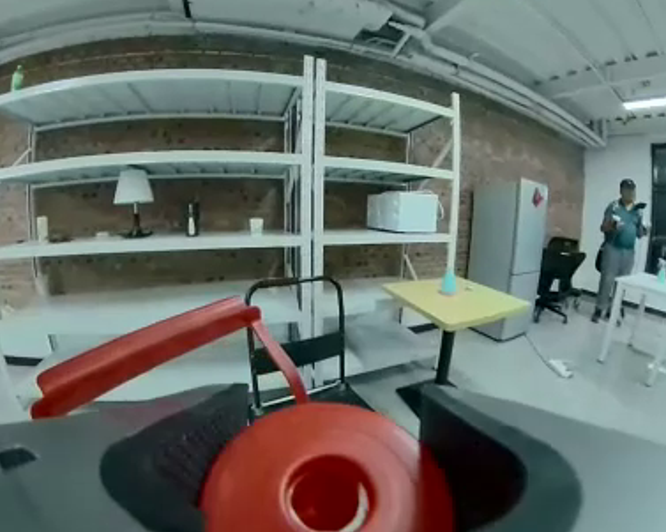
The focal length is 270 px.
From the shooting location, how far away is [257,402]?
3.983 feet

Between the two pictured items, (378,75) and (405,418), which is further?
(378,75)

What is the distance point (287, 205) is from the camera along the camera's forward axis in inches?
75.45

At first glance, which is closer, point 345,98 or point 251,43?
point 345,98

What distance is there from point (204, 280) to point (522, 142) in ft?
12.657

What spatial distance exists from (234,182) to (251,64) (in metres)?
0.947

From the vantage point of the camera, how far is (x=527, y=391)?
61.20 inches

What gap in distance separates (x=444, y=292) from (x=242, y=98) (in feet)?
5.504

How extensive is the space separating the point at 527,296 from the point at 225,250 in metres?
2.800

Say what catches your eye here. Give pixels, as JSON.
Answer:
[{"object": "red cap", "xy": [320, 501]}]

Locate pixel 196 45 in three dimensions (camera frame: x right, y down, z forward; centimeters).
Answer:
(-103.3, -166.1, 149.9)

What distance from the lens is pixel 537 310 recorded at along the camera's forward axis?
2.916 m

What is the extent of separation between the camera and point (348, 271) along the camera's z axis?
89.71 inches

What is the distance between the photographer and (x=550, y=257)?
2383 millimetres

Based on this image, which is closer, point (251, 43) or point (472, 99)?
point (251, 43)

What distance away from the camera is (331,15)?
1412mm

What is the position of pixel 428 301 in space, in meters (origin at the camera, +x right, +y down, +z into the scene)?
(0.490, 0.184, 1.311)

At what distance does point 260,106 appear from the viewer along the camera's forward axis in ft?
5.261
